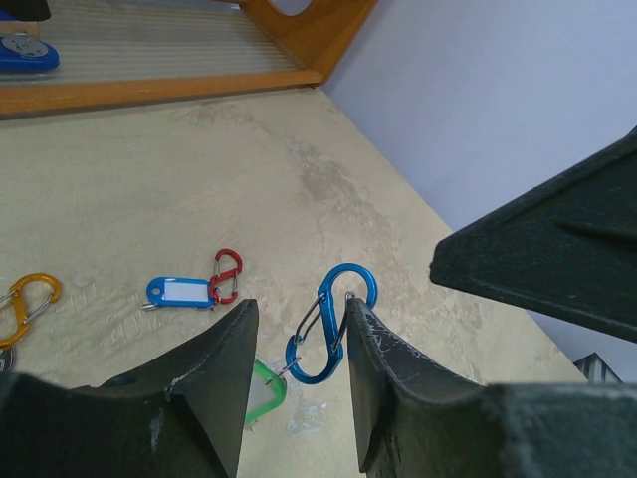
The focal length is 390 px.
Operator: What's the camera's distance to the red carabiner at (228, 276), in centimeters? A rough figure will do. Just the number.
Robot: 30
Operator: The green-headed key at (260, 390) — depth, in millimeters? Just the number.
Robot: 264
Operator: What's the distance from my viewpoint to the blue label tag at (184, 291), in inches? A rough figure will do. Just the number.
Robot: 11
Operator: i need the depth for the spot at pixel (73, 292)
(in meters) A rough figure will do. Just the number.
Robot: 0.24
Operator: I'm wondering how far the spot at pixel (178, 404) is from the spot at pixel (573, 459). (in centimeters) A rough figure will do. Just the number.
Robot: 6
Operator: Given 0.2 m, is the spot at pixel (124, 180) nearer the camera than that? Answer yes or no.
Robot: No
